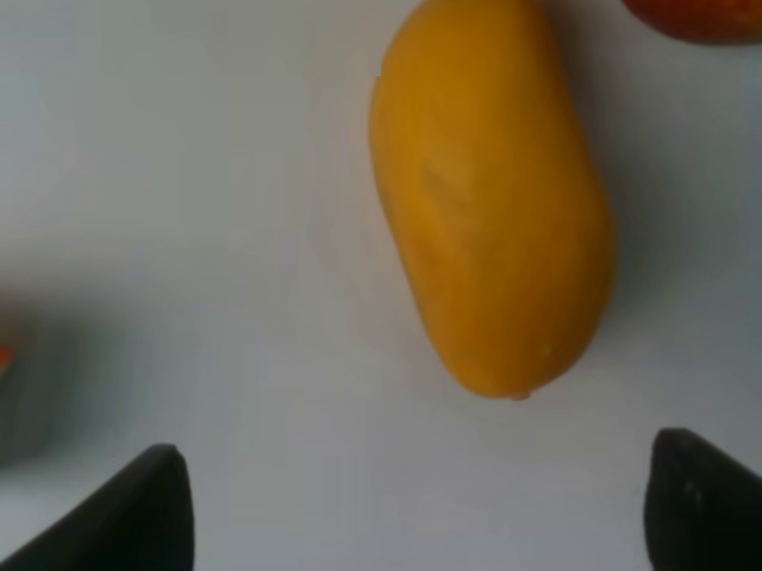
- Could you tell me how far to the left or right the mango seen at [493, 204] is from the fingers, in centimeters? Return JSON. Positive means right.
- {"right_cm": 2.2}
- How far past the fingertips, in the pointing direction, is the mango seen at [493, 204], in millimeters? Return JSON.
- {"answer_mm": 60}
